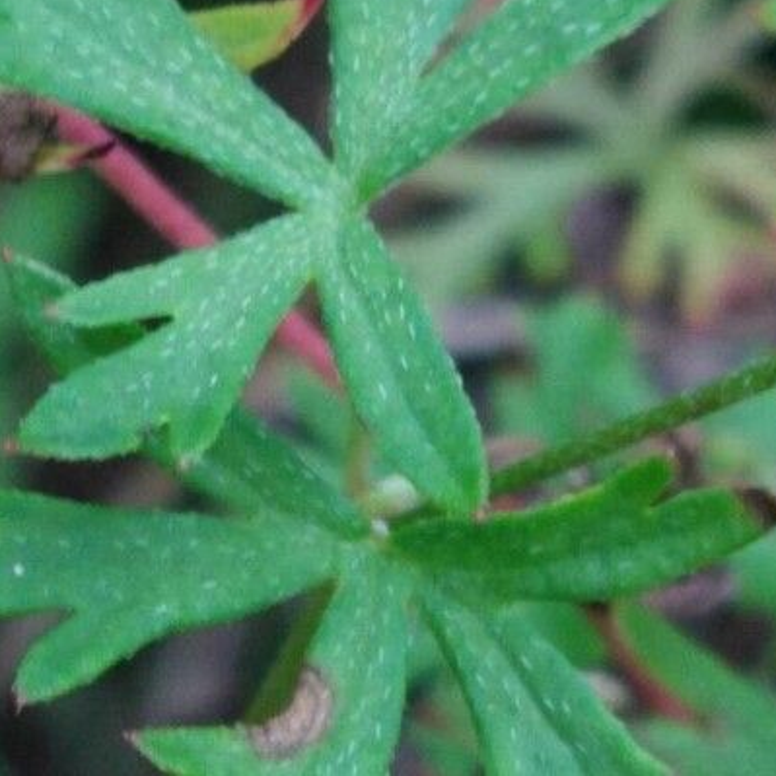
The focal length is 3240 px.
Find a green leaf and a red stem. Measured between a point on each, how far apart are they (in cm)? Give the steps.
Green leaf: pixel (69, 10), depth ≈ 12.9 cm
Red stem: pixel (179, 222), depth ≈ 14.1 cm
Difference across the image ≈ 0.9 cm
Depth difference = 14.1 - 12.9 = 1.2 cm
Straight-line distance = √(difference across the image² + depth difference²) = √(0.9² + 1.2²) = 1.5 cm
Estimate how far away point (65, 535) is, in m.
0.128
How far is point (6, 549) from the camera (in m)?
0.127
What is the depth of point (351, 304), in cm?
12.9
